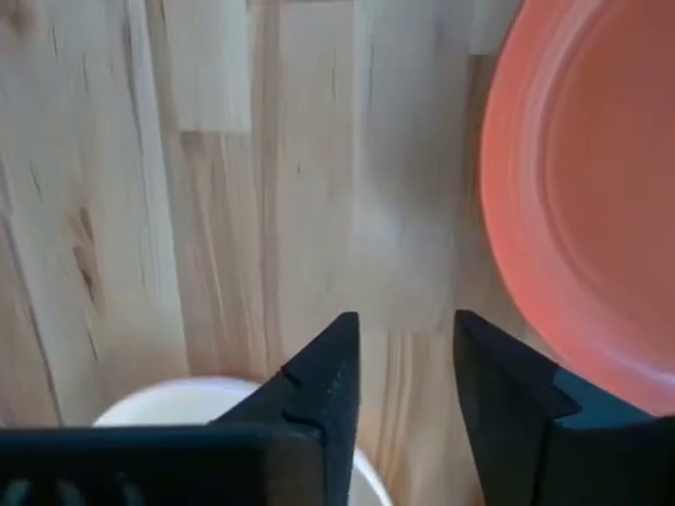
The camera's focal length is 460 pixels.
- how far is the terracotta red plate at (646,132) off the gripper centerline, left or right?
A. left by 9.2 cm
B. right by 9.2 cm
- B. right by 9.2 cm
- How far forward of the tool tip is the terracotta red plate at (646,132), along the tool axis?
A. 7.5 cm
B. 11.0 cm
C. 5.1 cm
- A. 7.5 cm
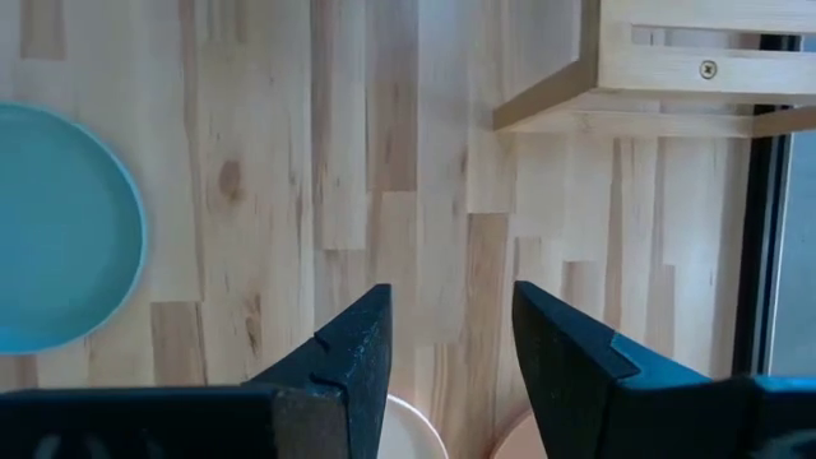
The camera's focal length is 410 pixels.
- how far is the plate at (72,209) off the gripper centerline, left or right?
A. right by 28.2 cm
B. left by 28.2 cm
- B. left by 28.2 cm
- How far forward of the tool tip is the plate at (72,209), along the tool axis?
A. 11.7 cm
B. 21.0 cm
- B. 21.0 cm
